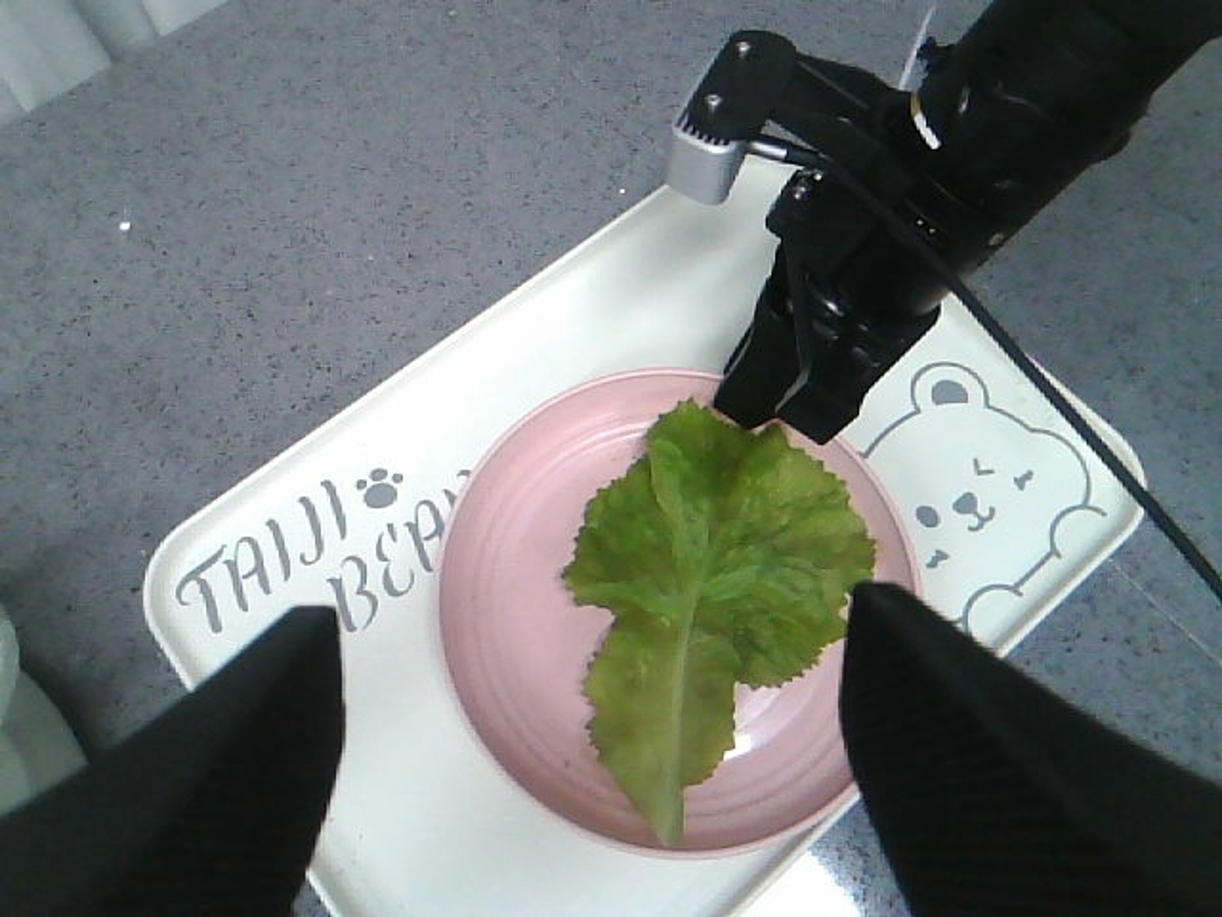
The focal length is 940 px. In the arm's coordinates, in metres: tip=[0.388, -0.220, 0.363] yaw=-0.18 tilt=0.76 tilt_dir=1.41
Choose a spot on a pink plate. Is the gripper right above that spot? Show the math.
Pink plate: pixel (520, 640)
Going straight down, the gripper lands at: (588, 757)
Error right in the picture ~ -0.030 m
Error up in the picture ~ 0.047 m
Picture right, in the arm's axes = (cos(yaw), sin(yaw)) = (cos(-0.18), sin(-0.18)) = (0.984, -0.179)
Picture up, in the arm's axes = (-sin(yaw), cos(yaw)) = (0.179, 0.984)
Move = error right * picture right + error up * picture up = -0.030 * (0.984, -0.179) + 0.047 * (0.179, 0.984) = (-0.021, 0.052) m
Target = tip + move = (0.388, -0.220) + (-0.021, 0.052) = (0.367, -0.168) m
Length of the move = sqrt((-0.021)**2 + 0.052**2) = 0.056 m
Lined up (within 0.02 m)? 0.056 >= 0.02, so no
